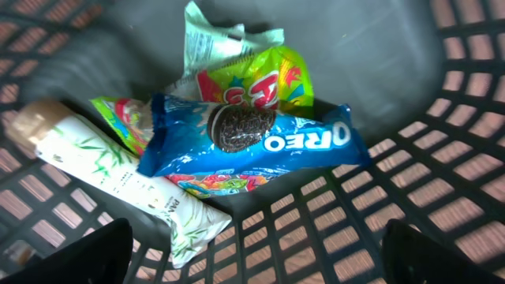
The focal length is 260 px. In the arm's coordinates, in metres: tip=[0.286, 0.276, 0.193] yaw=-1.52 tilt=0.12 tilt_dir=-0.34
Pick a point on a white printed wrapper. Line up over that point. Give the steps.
White printed wrapper: pixel (76, 148)
Spot straight below the gripper: (246, 150)
Offset right in the image ≈ -0.143 m
Offset up in the image ≈ -0.014 m
Image right, in the arm's axes = (cos(yaw), sin(yaw)) = (cos(-1.52), sin(-1.52)) = (0.051, -0.999)
Image up, in the arm's axes = (-sin(yaw), cos(yaw)) = (0.999, 0.051)
Move = offset right · image right + offset up · image up = -0.143 · (0.051, -0.999) + (-0.014) · (0.999, 0.051) = (-0.021, 0.142) m
Target = tip + move = (0.286, 0.276) + (-0.021, 0.142) = (0.265, 0.418) m
Distance to move = √((-0.021)² + 0.142²) = 0.144 m
Lined up before the move (within 0.02 m)? 0.144 ≥ 0.02, so no
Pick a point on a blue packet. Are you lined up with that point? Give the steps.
Blue packet: pixel (215, 139)
Spot straight below the gripper: (246, 150)
Offset right in the image ≈ -0.022 m
Offset up in the image ≈ 0.009 m
Image right, in the arm's axes = (cos(yaw), sin(yaw)) = (cos(-1.52), sin(-1.52)) = (0.051, -0.999)
Image up, in the arm's axes = (-sin(yaw), cos(yaw)) = (0.999, 0.051)
Move = offset right · image right + offset up · image up = -0.022 · (0.051, -0.999) + 0.009 · (0.999, 0.051) = (0.008, 0.022) m
Target = tip + move = (0.286, 0.276) + (0.008, 0.022) = (0.294, 0.298) m
Distance to move = √(0.008² + 0.022²) = 0.023 m
Lined up (within 0.02 m)? 0.023 ≥ 0.02, so no
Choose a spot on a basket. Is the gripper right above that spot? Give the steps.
Basket: pixel (405, 56)
Spot straight below the gripper: (246, 150)
Offset right in the image ≈ 0.149 m
Offset up in the image ≈ 0.061 m
Image right, in the arm's axes = (cos(yaw), sin(yaw)) = (cos(-1.52), sin(-1.52)) = (0.051, -0.999)
Image up, in the arm's axes = (-sin(yaw), cos(yaw)) = (0.999, 0.051)
Move = offset right · image right + offset up · image up = 0.149 · (0.051, -0.999) + 0.061 · (0.999, 0.051) = (0.069, -0.146) m
Target = tip + move = (0.286, 0.276) + (0.069, -0.146) = (0.355, 0.130) m
Distance to move = √(0.069² + (-0.146)²) = 0.161 m
Lined up (within 0.02 m)? 0.161 ≥ 0.02, so no
